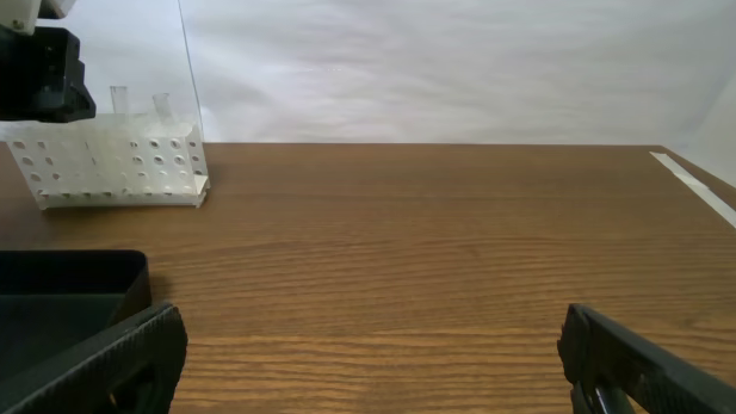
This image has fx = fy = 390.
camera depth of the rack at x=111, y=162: 42.3 cm
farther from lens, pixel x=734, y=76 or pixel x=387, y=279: pixel x=734, y=76
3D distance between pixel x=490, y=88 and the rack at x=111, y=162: 51.5 cm
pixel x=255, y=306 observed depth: 32.9 cm
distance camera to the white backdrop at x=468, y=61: 57.1 cm
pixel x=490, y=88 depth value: 59.6 cm
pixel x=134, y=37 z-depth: 52.9 cm
